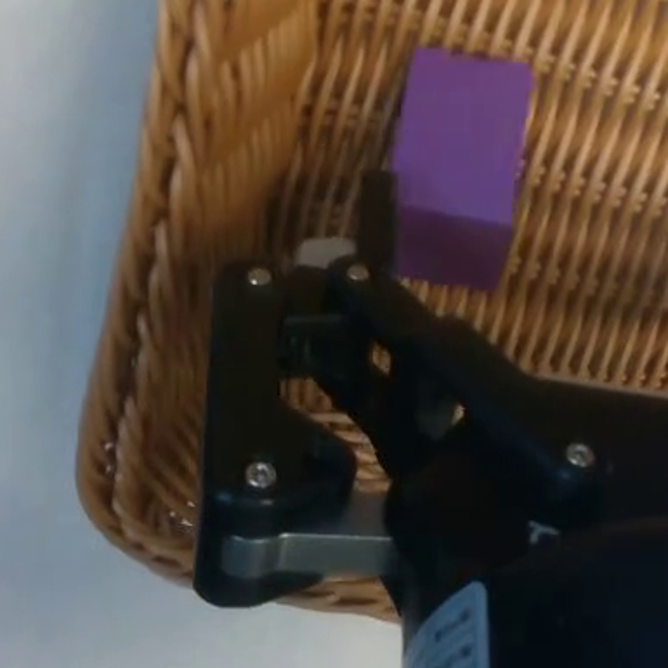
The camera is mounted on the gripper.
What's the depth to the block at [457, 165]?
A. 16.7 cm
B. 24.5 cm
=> B
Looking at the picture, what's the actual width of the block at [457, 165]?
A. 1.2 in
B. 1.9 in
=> A
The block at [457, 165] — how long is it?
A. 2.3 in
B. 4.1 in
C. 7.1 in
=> A
